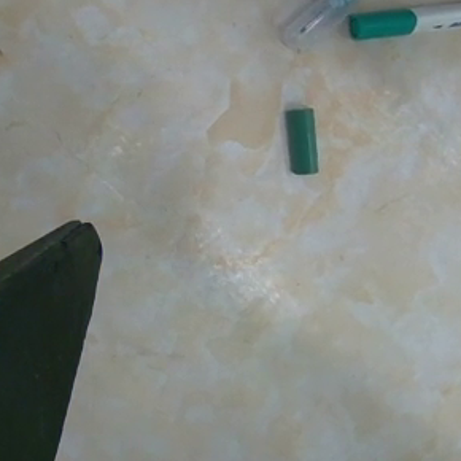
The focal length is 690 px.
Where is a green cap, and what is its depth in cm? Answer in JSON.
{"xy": [387, 24], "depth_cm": 32.4}
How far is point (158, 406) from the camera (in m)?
0.31
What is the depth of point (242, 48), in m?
0.32
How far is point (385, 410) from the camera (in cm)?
34.2
